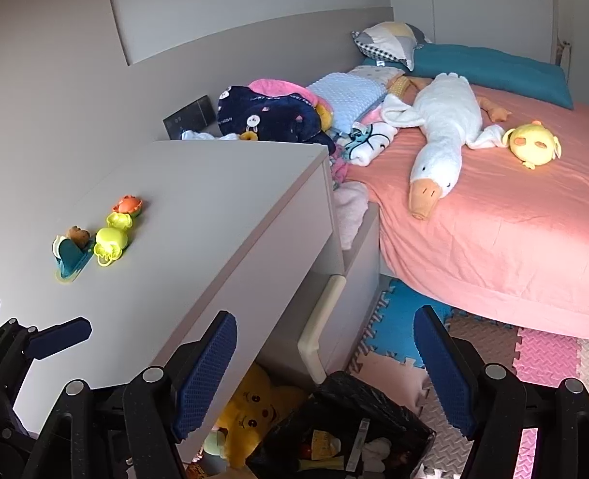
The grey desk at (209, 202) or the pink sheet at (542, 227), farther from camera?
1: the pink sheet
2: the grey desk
1
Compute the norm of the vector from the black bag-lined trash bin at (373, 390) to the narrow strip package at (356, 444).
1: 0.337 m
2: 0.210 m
2
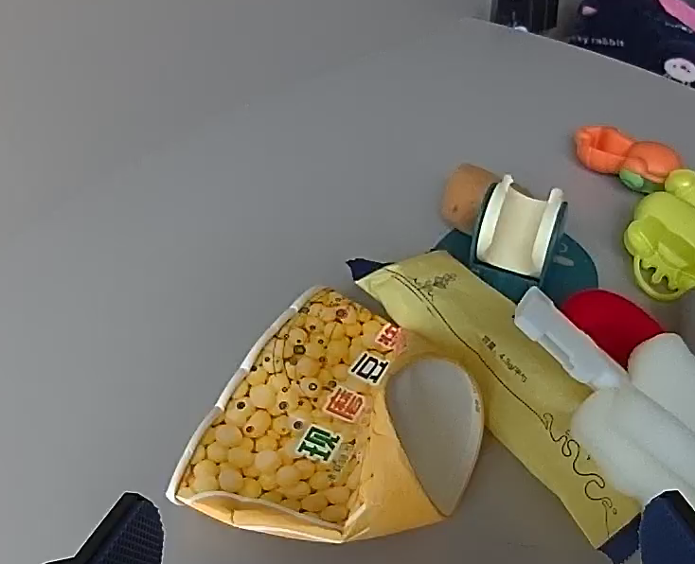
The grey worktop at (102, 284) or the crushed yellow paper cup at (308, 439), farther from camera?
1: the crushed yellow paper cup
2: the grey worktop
2
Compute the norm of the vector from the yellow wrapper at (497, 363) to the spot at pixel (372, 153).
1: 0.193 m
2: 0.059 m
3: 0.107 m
1
